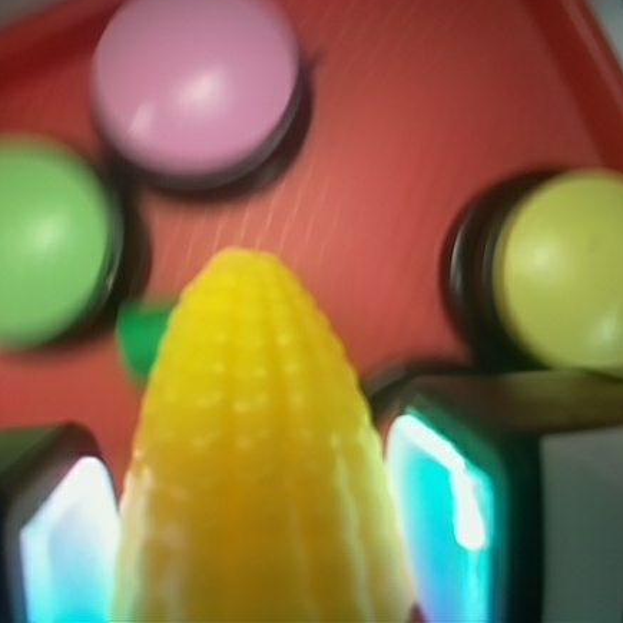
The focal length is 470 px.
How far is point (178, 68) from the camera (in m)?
0.161
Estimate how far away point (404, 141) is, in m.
0.191
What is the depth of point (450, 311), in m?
0.186
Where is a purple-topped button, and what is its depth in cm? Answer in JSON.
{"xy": [195, 68], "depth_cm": 16.1}
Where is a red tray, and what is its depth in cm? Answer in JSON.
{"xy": [466, 72], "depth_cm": 19.1}
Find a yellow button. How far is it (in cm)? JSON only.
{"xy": [586, 264], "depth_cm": 15.4}
